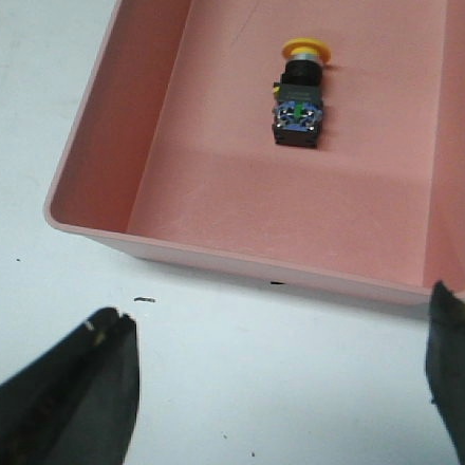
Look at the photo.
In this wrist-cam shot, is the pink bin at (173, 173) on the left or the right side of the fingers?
Confirmed: left.
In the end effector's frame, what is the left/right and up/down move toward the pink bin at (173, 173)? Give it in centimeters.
It's 7.8 cm left and 5.1 cm down.
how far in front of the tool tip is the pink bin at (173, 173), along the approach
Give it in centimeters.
28.1 cm in the pointing direction.
